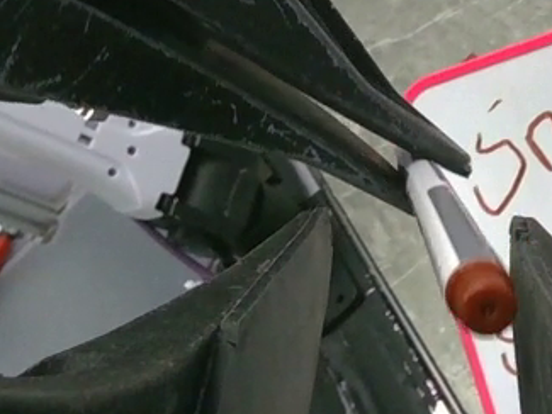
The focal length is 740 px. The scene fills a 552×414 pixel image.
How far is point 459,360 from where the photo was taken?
0.50 meters

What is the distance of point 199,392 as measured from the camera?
0.07 meters

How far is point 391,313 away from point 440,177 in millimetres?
404

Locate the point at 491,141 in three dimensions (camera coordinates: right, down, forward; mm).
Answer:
(109, -33, 362)

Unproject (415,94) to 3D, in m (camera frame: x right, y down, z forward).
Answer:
(0.073, -0.059, 0.382)

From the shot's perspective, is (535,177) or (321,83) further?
(535,177)

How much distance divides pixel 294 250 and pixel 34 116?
0.39 meters

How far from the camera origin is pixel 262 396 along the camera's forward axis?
0.10 meters

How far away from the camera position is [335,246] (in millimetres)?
612

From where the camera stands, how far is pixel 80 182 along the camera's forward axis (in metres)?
0.52

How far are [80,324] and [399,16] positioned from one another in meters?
0.43

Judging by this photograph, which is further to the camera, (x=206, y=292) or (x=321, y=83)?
(x=321, y=83)

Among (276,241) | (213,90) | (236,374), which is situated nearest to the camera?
(236,374)

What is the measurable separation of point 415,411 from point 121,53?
422 mm

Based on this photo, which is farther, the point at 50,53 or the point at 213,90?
the point at 213,90

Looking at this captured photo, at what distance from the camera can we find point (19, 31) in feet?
0.43

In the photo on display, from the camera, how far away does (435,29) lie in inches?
24.75

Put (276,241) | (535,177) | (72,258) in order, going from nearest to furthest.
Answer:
(276,241), (535,177), (72,258)

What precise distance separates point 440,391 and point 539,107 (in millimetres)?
237

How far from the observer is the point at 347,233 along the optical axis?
1.997ft

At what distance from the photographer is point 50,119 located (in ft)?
1.59

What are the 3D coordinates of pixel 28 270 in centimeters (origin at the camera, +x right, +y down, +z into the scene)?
(-26.2, 6.6, 89.5)
